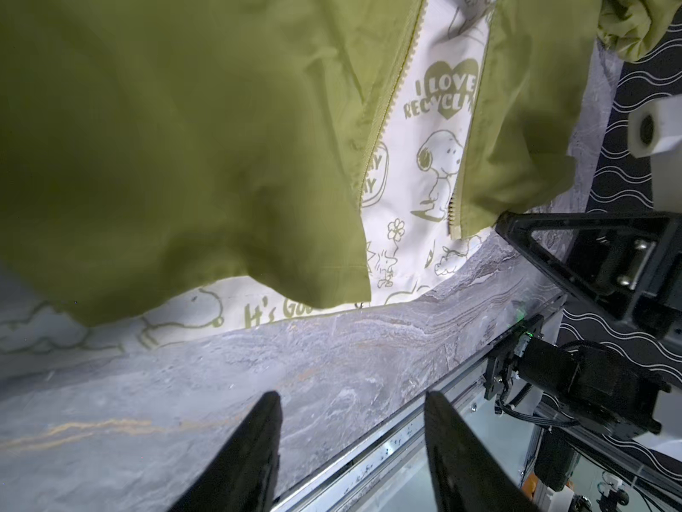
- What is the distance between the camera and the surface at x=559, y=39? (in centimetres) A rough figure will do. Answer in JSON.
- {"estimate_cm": 20}
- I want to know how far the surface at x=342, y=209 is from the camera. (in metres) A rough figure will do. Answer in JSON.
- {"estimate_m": 0.12}
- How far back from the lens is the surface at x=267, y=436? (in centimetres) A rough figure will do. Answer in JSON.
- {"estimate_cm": 8}
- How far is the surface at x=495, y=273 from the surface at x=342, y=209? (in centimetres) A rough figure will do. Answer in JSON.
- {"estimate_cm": 28}
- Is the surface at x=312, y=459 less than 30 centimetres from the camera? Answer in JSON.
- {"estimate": true}
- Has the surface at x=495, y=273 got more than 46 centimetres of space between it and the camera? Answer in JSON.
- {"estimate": false}
